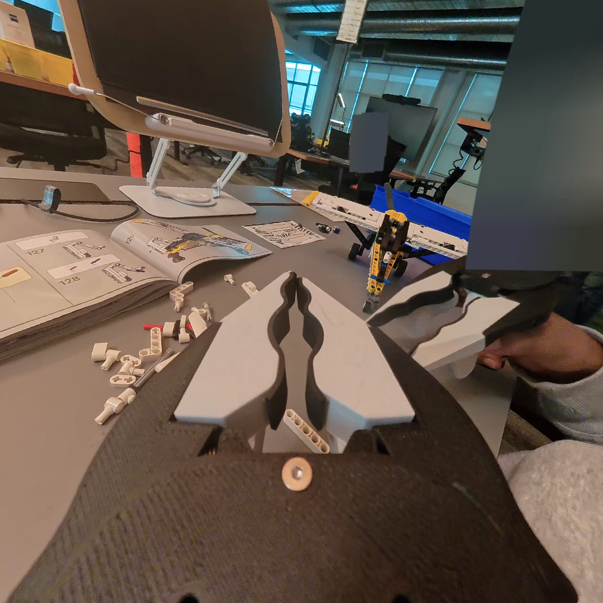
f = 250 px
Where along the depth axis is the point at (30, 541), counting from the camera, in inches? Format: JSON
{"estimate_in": 4.4}
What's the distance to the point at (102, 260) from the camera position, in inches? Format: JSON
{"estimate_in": 9.7}
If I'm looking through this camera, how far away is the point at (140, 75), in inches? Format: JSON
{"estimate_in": 12.5}
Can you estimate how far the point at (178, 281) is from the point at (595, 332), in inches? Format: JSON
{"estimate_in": 16.2}
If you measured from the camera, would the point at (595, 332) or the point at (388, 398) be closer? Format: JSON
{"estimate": "point at (388, 398)"}
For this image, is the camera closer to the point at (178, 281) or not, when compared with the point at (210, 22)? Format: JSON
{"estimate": true}
